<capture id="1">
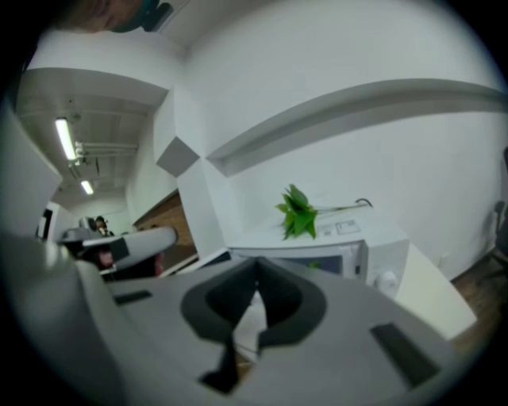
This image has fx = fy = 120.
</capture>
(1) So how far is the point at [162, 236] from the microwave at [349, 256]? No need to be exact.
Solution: From the point at [162, 236] to the microwave at [349, 256] it is 303 mm.
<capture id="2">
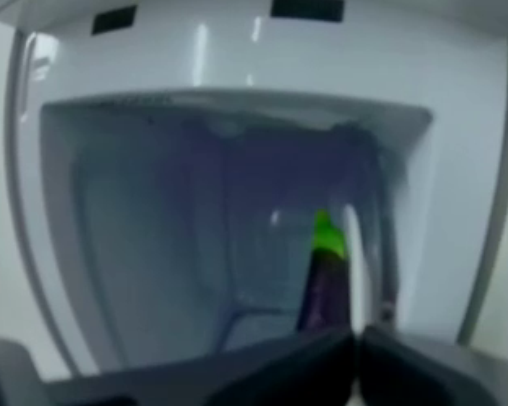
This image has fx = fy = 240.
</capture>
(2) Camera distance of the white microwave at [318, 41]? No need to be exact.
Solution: The z-distance from the camera to the white microwave at [318, 41] is 74 mm.
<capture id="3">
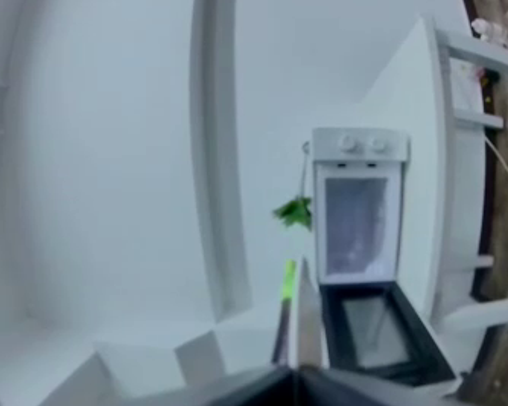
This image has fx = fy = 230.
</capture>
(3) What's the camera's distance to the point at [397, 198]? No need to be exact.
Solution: The point at [397, 198] appears at a camera distance of 544 mm.
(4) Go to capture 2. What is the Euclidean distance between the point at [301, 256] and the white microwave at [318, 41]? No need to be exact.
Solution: The actual distance between the point at [301, 256] and the white microwave at [318, 41] is close to 348 mm.
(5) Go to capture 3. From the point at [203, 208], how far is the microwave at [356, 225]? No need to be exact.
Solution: The point at [203, 208] and the microwave at [356, 225] are 698 mm apart.
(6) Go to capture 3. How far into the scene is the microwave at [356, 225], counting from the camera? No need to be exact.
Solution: The microwave at [356, 225] sits 687 mm from the camera.
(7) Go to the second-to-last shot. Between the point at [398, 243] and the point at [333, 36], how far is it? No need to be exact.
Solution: The straight-line distance between the point at [333, 36] and the point at [398, 243] is 102 mm.
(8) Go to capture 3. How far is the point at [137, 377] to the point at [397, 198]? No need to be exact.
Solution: The distance from the point at [137, 377] to the point at [397, 198] is 1433 mm.
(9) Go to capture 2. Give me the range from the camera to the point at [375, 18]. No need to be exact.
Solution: The picture puts the point at [375, 18] at a depth of 67 mm.
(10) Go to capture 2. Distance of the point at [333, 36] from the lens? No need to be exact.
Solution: The camera depth at the point at [333, 36] is 72 mm.
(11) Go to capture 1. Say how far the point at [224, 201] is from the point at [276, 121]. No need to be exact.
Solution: Between the point at [224, 201] and the point at [276, 121], the distance is 611 mm.
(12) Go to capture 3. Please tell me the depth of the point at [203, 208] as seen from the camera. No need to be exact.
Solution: The distance from the camera to the point at [203, 208] comes out to 1094 mm.
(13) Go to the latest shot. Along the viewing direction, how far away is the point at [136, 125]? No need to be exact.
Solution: The point at [136, 125] sits 1081 mm from the camera.
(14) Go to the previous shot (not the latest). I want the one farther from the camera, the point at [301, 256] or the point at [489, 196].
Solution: Of the point at [301, 256] and the point at [489, 196], the one with the larger depth is the point at [301, 256].
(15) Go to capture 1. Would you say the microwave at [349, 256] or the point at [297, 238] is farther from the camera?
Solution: Between the microwave at [349, 256] and the point at [297, 238], the object deeper in the scene is the point at [297, 238].
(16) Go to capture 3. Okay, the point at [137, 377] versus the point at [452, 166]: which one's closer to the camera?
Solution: Out of the point at [137, 377] and the point at [452, 166], closest to the camera is the point at [452, 166].
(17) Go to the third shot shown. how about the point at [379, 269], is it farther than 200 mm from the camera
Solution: Yes.
